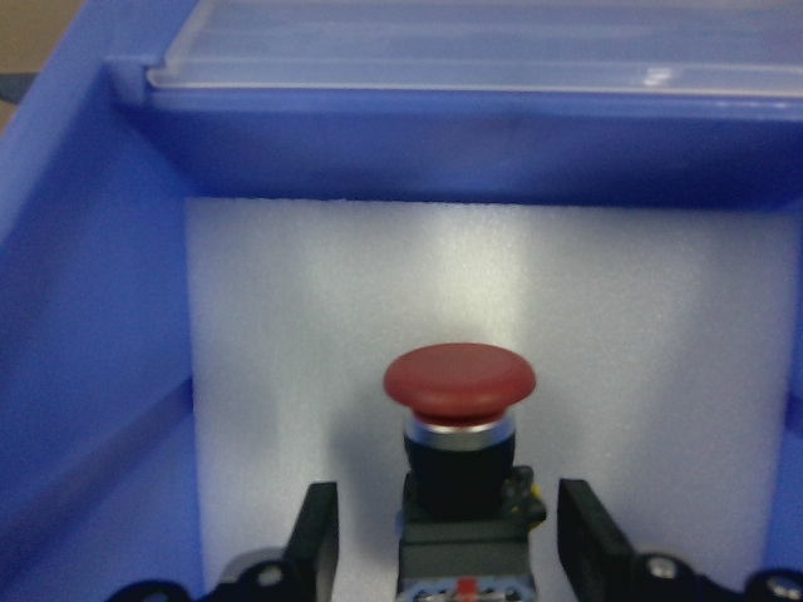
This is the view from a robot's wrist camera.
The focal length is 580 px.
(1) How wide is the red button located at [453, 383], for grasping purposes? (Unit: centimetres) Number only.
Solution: 3.8
